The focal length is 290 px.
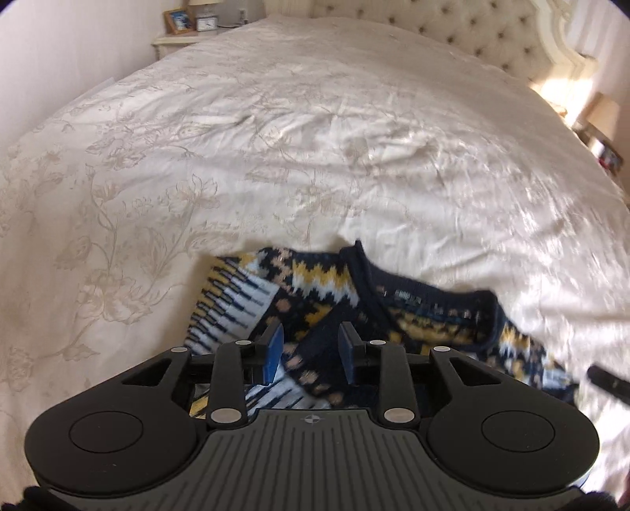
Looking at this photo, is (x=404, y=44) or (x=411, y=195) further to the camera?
(x=404, y=44)

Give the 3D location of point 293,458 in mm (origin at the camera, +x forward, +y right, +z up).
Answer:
(48, -4, -39)

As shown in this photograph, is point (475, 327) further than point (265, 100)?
No

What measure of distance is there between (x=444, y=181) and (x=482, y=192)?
83 millimetres

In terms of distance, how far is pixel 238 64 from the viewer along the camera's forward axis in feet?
1.87

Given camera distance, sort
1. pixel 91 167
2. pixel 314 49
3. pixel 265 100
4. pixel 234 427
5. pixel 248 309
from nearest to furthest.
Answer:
pixel 234 427, pixel 248 309, pixel 91 167, pixel 265 100, pixel 314 49

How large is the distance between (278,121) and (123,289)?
351mm

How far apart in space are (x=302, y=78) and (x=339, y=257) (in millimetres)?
479

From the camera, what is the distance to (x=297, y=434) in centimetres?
5.5

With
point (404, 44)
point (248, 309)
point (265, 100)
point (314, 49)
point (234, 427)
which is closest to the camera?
point (234, 427)

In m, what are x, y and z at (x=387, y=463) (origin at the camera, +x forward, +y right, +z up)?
(0.046, 0.014, -0.039)

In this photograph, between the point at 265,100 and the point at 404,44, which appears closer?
the point at 265,100

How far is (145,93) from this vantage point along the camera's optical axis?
0.45 metres

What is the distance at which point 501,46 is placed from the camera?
0.91 metres

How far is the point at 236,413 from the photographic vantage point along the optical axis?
0.201 ft

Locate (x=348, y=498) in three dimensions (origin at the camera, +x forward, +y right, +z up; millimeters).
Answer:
(38, 6, -41)

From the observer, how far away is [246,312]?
0.847 feet

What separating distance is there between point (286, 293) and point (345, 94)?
0.48 m

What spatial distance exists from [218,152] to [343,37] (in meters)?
0.82

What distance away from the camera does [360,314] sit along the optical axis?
11.10 inches

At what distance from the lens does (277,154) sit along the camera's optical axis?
15.60 inches

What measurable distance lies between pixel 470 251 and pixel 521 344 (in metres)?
0.14

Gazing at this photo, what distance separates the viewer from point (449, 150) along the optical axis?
1.613 feet
